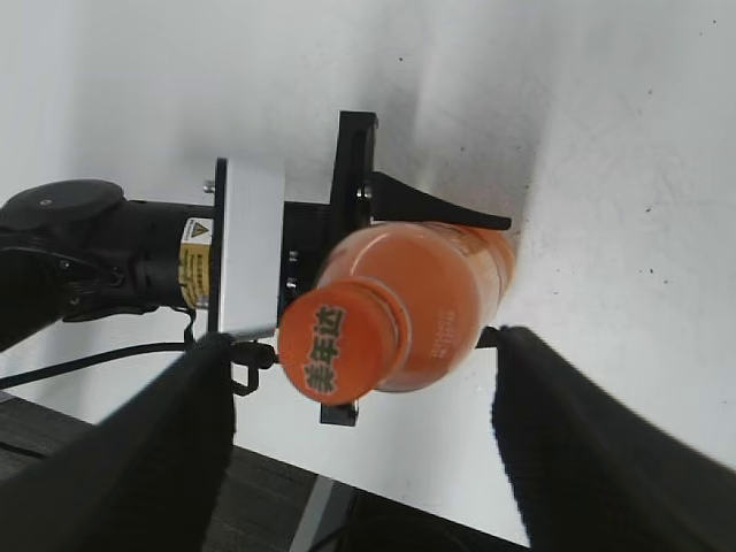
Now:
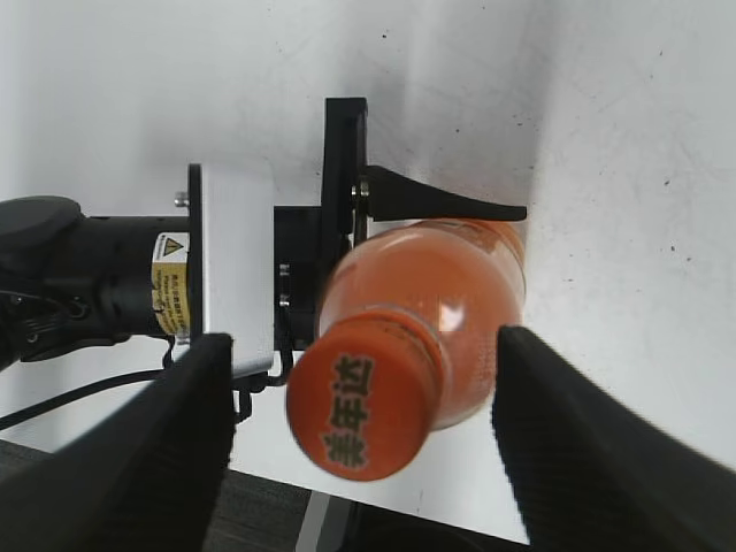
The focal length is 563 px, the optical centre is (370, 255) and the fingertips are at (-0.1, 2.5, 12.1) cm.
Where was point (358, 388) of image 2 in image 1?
[332, 331]
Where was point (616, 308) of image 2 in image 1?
[597, 322]
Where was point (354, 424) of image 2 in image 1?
[327, 358]
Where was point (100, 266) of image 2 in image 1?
[136, 242]
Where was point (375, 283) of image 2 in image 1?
[360, 260]
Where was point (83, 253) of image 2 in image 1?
[123, 230]
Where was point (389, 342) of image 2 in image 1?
[360, 300]
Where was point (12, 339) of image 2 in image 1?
[58, 299]
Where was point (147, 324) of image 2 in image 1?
[173, 296]
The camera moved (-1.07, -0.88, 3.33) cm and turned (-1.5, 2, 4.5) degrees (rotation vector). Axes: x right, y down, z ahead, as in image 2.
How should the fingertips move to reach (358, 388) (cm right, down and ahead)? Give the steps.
Match in image 1: (332, 331)
Lens distortion: small
Corrected for the turn = (332, 331) rotated by (1.5, -2, -4.5) degrees = (318, 320)
Parallax in y = 320 - 388 = -68 px
Pixels from centre = 320 - 255 = 65 px
Depth = (focal length × move down - pixels from centre × move ahead) / parallax = (563 × (-0.88) - 65 × 3.33) / (-68) = (-495.44 - 216.45) / (-68) = -711.89 / (-68) = 10.5 cm
Right of the camera = (x - centre x) × depth / focal length = (358 - 370) × 10.5 / 563 = -0.2 cm
Down from the camera = (y - centre y) × depth / focal length = (388 - 255) × 10.5 / 563 = 2.5 cm
From the fingertips = (right, down, depth) - fingertips = (-0.2, 2.5, 10.5) - (-0.1, 2.5, 12.1) = (-0.1, 0.0, -1.6) cm
Is that point where the fingertips would close? yes
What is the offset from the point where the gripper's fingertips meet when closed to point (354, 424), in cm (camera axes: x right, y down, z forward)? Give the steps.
Match in image 1: (327, 358)
Lens distortion: small
Corrected for the turn = (327, 358) rotated by (1.5, -2, -4.5) degrees = (315, 347)
Parallax in y = 347 - 424 = -77 px
Pixels from centre = 347 - 255 = 92 px
Depth = (focal length × move down - pixels from centre × move ahead) / parallax = (563 × (-0.88) - 92 × 3.33) / (-77) = (-495.44 - 306.36) / (-77) = -801.8 / (-77) = 10.4 cm
Right of the camera = (x - centre x) × depth / focal length = (354 - 370) × 10.4 / 563 = -0.3 cm
Down from the camera = (y - centre y) × depth / focal length = (424 - 255) × 10.4 / 563 = 3.1 cm
From the fingertips = (right, down, depth) - fingertips = (-0.3, 3.1, 10.4) - (-0.1, 2.5, 12.1) = (-0.2, 0.6, -1.7) cm
Is that point where the fingertips would close? yes
